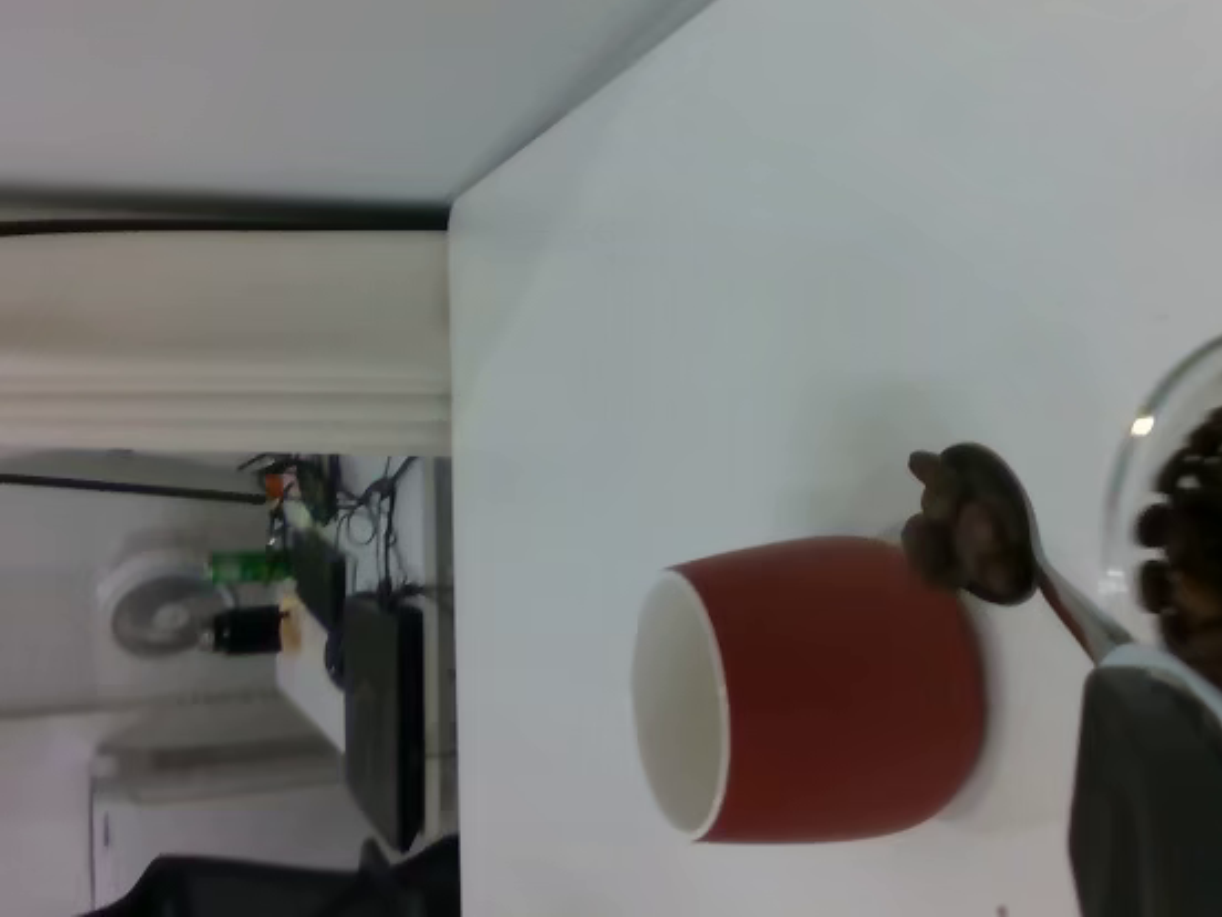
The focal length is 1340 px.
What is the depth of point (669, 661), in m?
0.425
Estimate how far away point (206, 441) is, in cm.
101.5
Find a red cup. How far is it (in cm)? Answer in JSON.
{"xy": [809, 683], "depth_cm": 37.6}
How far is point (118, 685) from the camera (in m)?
3.065
